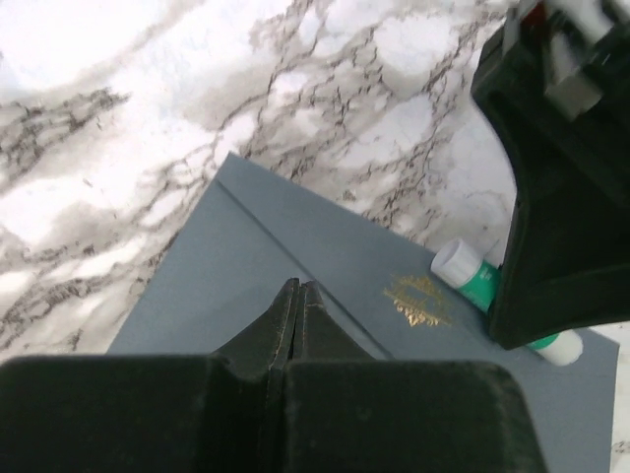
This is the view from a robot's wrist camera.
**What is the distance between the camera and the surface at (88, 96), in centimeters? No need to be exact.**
18

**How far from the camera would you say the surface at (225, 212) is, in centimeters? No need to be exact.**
18

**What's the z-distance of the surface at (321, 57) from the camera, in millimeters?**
219

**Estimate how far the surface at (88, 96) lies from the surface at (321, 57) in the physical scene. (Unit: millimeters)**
123

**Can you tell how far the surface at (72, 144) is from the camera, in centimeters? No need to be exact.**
17

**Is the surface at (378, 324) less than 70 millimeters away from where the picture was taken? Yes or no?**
No.

